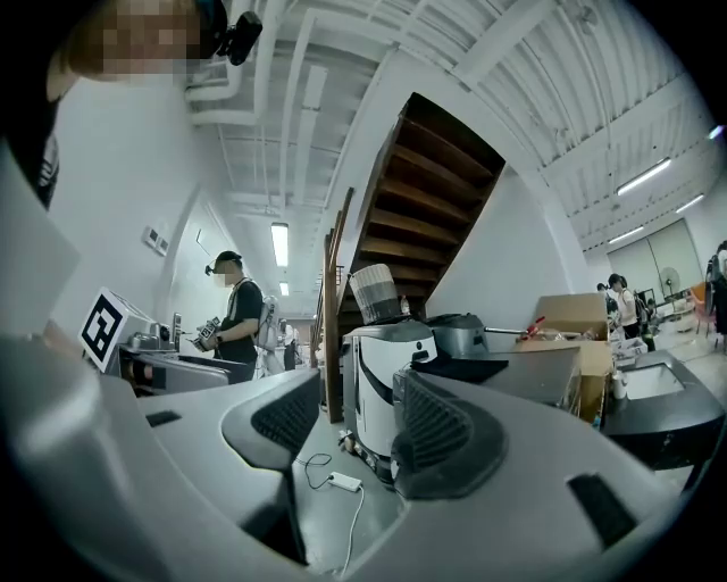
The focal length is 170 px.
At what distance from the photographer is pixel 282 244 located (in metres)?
2.204

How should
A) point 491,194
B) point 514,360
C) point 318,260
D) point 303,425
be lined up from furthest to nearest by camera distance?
point 318,260, point 491,194, point 514,360, point 303,425

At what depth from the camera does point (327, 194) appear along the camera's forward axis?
160.6 cm

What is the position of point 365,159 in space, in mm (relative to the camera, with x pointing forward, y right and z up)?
(1237, 21, 1077)

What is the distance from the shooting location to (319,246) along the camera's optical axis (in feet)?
9.243

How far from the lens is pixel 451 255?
1943 millimetres

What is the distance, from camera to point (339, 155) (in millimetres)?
1363

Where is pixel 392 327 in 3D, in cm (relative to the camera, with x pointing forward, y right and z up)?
(108.7, 19.3, -25.6)

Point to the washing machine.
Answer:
[534, 375]

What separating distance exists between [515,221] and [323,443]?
283.8 centimetres

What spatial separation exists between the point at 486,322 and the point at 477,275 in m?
0.513

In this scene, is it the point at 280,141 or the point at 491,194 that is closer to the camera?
the point at 280,141

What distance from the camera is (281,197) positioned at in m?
1.498

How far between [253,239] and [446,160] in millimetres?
2809

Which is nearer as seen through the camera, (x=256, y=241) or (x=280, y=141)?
(x=280, y=141)

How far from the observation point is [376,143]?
1.098 m

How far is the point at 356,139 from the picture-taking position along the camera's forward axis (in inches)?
41.32

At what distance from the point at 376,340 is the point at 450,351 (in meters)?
0.785
